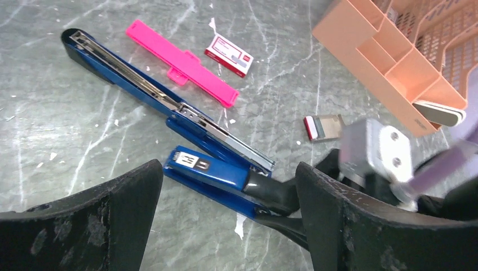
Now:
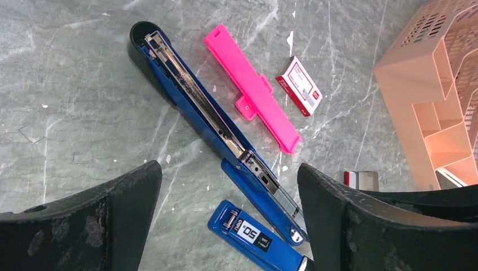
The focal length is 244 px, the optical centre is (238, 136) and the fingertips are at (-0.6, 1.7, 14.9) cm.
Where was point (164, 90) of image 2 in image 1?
[100, 73]
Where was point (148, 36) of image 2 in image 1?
[74, 36]
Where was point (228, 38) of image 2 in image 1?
[145, 28]
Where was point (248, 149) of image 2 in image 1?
[181, 102]
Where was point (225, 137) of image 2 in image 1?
[158, 97]
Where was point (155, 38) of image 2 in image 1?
[81, 37]
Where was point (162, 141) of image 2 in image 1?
[108, 110]
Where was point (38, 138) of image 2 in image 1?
[11, 117]
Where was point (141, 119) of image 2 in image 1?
[89, 97]
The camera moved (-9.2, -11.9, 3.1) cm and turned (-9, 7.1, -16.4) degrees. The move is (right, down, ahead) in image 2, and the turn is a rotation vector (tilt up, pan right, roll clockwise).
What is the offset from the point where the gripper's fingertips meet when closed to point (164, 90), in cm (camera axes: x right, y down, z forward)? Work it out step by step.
In image 1: (100, 73)
Lens distortion: small
With the camera's turn undone = (100, 73) rotated by (9, -7.1, 16.4) degrees = (79, -25)
Shift in y = -25 - 90 = -115 px
Pixels from centre = -25 - 136 = -161 px
Depth = (focal length * move down - pixels from centre * move ahead) / shift = (244 * (-11.9) - (-161) * 3.1) / (-115) = (-2903.6 - (-499.1)) / (-115) = -2404.5 / (-115) = 20.9 cm
Right of the camera = (x - centre x) * depth / focal length = (164 - 238) * 20.9 / 244 = -6.3 cm
Down from the camera = (y - centre y) * depth / focal length = (90 - 136) * 20.9 / 244 = -3.9 cm
Offset = (right, down, depth) - fingertips = (-6.3, -3.9, 20.9) - (-0.6, 1.7, 14.9) = (-5.7, -5.6, 6.0) cm
Between the fingers? no
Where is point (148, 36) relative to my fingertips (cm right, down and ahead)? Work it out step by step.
In image 1: (74, 36)
Lens distortion: small
With the camera's turn undone = (74, 36) rotated by (9, -7.1, 16.4) degrees = (55, -83)
Shift in y = -83 - 36 = -119 px
Pixels from centre = -83 - 136 = -219 px
Depth = (focal length * move down - pixels from centre * move ahead) / shift = (244 * (-11.9) - (-219) * 3.1) / (-119) = (-2903.6 - (-678.9)) / (-119) = -2224.7 / (-119) = 18.7 cm
Right of the camera = (x - centre x) * depth / focal length = (148 - 238) * 18.7 / 244 = -6.9 cm
Down from the camera = (y - centre y) * depth / focal length = (36 - 136) * 18.7 / 244 = -7.7 cm
Offset = (right, down, depth) - fingertips = (-6.9, -7.7, 18.7) - (-0.6, 1.7, 14.9) = (-6.3, -9.4, 3.8) cm
Between the fingers? no
